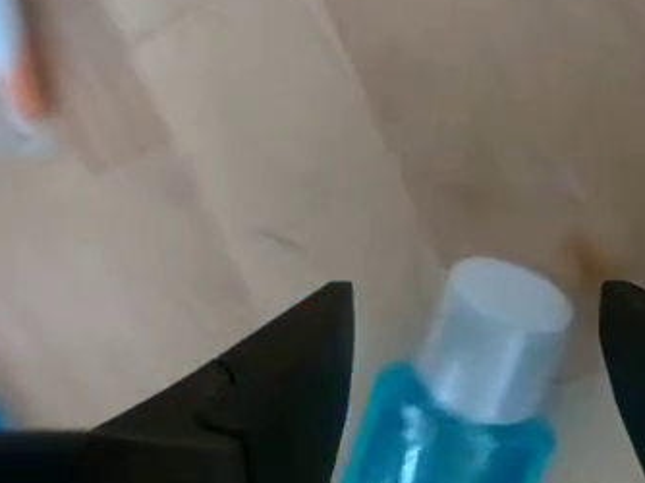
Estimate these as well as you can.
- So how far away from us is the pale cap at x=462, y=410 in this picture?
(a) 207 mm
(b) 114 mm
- b
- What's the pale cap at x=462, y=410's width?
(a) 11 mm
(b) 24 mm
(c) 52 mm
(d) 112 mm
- b
